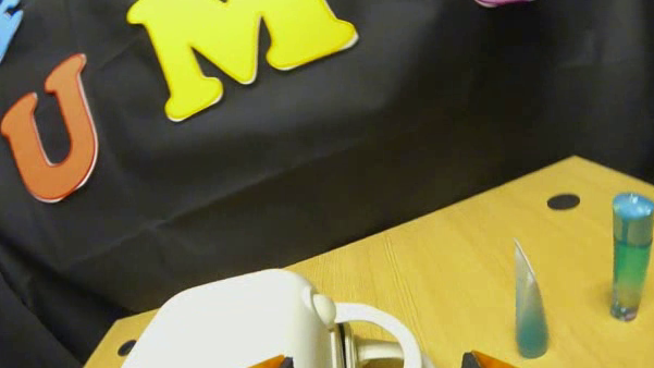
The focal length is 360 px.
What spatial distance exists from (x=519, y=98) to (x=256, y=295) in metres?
0.543

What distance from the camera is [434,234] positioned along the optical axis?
1.754 ft

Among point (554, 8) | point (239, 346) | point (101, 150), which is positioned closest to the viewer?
point (239, 346)

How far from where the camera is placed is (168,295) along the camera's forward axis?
0.639m

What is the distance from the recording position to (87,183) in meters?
0.572

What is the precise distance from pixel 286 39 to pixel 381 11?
0.154m

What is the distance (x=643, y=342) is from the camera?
0.187 meters

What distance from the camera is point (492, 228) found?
48.7 centimetres

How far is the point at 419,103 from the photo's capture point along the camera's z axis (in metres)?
0.526

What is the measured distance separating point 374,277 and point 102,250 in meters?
0.567

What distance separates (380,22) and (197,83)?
1.004ft

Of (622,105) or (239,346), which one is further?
(622,105)

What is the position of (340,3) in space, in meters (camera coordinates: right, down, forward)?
(0.008, -0.322, 0.475)

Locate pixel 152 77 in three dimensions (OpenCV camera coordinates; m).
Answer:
(-0.303, -0.209, 0.514)

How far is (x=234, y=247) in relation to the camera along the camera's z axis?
598mm

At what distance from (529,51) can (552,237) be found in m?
0.368

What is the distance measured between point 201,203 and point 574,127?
27.56 inches

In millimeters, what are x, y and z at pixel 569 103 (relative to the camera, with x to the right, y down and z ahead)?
(439, -184, 511)

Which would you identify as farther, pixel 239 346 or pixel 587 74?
pixel 587 74

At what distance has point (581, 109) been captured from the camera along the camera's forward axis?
0.508m

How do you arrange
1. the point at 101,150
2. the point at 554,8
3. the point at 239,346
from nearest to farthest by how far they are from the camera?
the point at 239,346
the point at 554,8
the point at 101,150

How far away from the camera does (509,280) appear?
367mm
